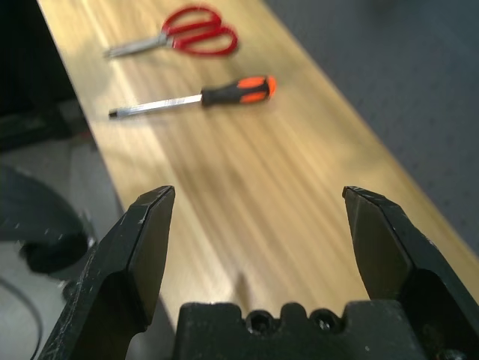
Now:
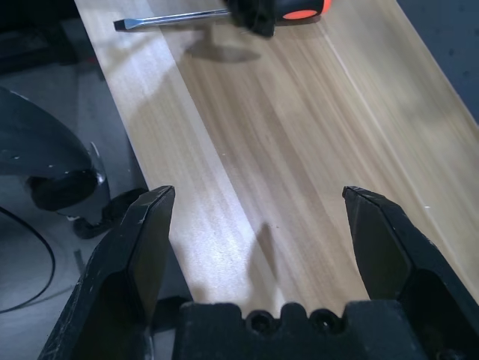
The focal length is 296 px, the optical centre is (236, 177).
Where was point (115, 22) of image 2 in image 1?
[110, 114]
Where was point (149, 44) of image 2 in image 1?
[136, 127]
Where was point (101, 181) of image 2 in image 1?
[93, 243]
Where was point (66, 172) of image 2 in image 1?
[60, 237]
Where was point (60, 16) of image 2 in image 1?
[57, 99]
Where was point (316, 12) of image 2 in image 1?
[265, 96]
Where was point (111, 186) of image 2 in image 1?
hidden
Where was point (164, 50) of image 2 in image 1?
[148, 132]
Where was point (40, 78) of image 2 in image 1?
[36, 153]
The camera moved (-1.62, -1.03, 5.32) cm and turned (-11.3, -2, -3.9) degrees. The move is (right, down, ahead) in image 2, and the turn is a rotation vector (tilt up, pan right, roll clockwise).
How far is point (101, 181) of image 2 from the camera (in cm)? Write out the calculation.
Same point in image 1: (93, 243)
Lens distortion: small
With the camera's turn undone = (93, 243) rotated by (11.3, 2, 3.9) degrees = (106, 174)
Parallax in y = 174 - 181 = -7 px, too small to triangulate
Estimated depth ≈ 47.3 cm
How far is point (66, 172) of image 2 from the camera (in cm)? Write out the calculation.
Same point in image 1: (60, 237)
Lens distortion: small
With the camera's turn undone = (60, 237) rotated by (11.3, 2, 3.9) degrees = (75, 166)
Parallax in x = 75 - 66 = 9 px, too small to triangulate
Estimated depth ≈ 39.2 cm
